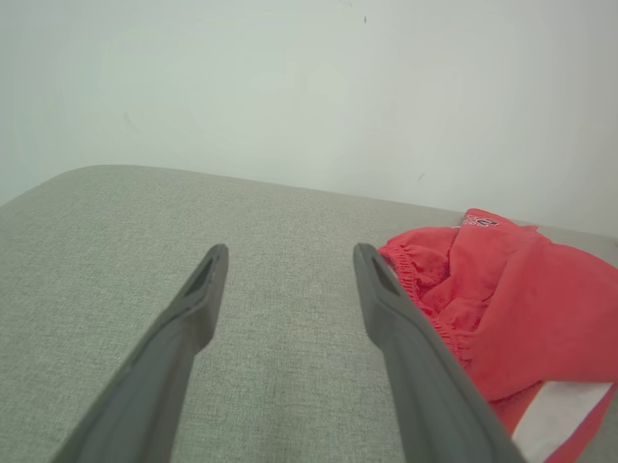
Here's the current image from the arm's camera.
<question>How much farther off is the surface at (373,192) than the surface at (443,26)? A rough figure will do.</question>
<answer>133 mm</answer>
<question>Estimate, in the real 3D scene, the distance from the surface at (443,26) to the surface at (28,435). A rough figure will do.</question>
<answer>715 mm</answer>
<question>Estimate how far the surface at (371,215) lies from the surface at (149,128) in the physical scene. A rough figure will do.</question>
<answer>467 mm</answer>
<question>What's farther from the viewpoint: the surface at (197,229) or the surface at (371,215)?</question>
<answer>the surface at (371,215)</answer>
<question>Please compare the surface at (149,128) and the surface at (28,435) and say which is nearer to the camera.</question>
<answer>the surface at (28,435)</answer>
